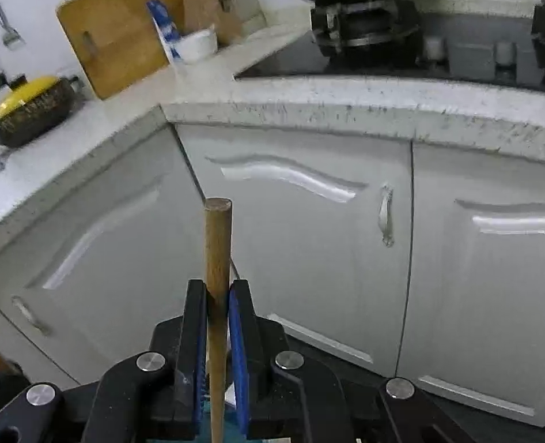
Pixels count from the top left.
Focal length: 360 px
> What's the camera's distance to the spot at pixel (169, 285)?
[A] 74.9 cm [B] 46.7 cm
[A] 74.9 cm
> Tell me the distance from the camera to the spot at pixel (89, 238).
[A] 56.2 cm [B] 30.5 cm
[A] 56.2 cm
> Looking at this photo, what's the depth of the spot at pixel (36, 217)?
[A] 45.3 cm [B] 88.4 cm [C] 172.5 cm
[A] 45.3 cm
